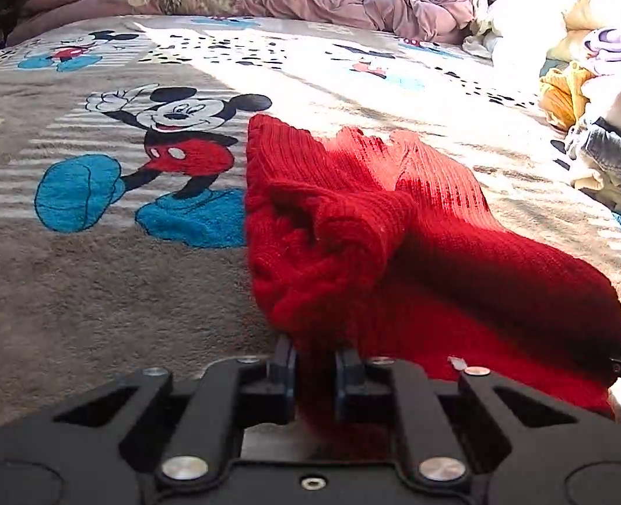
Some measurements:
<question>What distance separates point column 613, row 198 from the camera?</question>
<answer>Approx. 37.7 centimetres</answer>
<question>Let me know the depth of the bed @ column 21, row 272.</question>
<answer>Approx. 18.6 centimetres</answer>
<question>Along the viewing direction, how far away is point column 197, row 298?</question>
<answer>Approx. 19.8 centimetres</answer>
